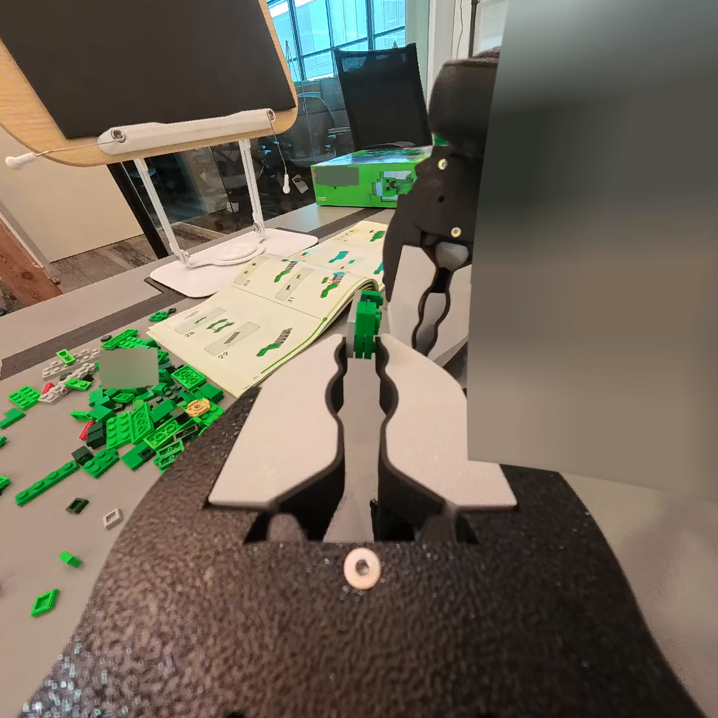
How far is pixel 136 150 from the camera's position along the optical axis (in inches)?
12.77

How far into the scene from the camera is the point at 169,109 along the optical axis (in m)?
0.335

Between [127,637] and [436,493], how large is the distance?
5.5 centimetres

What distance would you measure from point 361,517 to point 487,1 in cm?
502.8

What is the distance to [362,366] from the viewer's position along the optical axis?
254 millimetres

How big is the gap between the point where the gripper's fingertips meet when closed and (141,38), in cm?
42.9

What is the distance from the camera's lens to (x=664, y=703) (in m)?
0.040

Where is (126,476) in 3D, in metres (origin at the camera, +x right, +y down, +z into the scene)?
(-0.150, 0.076, 0.195)

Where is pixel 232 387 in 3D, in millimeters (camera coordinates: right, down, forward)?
(-103, 24, 247)

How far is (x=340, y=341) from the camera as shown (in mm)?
118

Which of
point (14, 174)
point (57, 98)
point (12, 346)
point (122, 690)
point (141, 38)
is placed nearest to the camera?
point (122, 690)

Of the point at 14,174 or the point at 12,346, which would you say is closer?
the point at 12,346

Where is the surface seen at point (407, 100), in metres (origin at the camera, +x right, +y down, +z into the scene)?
(0.224, -1.192, 1.390)

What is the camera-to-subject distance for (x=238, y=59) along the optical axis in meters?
0.378

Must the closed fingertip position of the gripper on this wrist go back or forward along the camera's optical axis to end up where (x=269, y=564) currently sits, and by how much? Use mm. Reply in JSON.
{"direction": "back", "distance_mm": 94}

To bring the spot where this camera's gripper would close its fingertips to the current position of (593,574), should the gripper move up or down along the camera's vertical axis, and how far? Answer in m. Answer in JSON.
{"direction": "down", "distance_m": 0.047}

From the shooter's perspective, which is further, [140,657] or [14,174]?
[14,174]

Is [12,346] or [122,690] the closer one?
[122,690]

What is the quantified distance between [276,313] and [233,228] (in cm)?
308.0

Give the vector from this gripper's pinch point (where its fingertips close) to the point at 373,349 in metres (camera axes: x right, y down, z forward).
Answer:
(0.006, 0.005, -0.019)

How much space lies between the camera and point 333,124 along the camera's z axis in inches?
130.50

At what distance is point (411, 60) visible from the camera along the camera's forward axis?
134.8 cm

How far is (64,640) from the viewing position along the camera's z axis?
5.30 inches

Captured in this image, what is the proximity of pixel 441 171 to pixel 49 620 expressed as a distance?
0.316 m

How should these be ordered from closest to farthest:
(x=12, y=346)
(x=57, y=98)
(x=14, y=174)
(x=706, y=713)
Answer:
(x=706, y=713)
(x=57, y=98)
(x=12, y=346)
(x=14, y=174)

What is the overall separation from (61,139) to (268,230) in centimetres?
30.1

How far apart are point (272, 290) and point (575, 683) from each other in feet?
1.168
